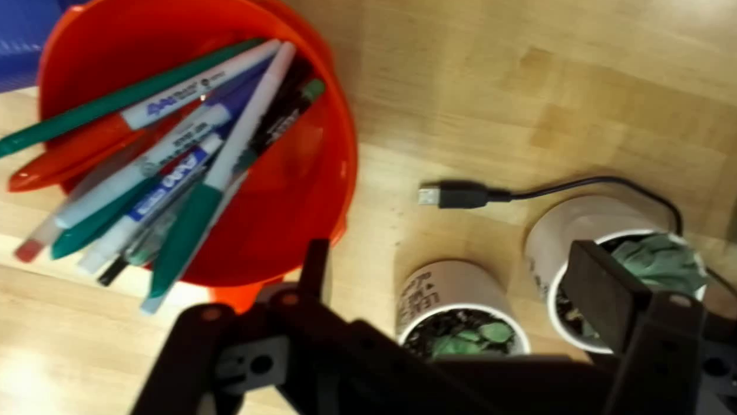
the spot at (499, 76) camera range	0.25 metres
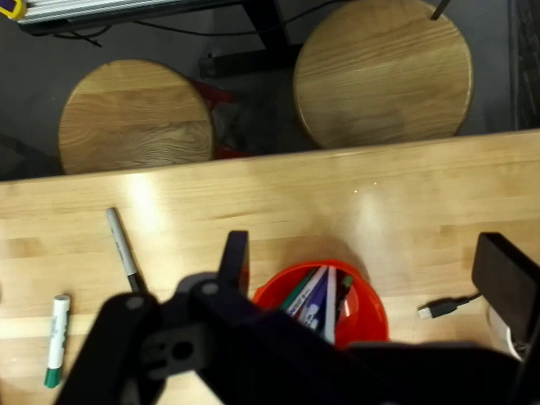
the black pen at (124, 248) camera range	0.51 metres
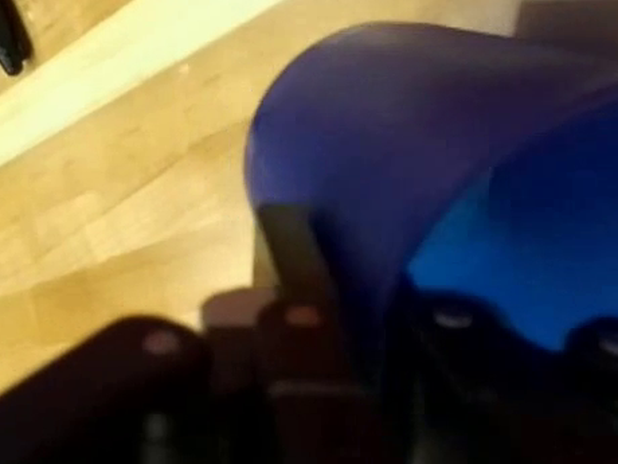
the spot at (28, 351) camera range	0.42 metres
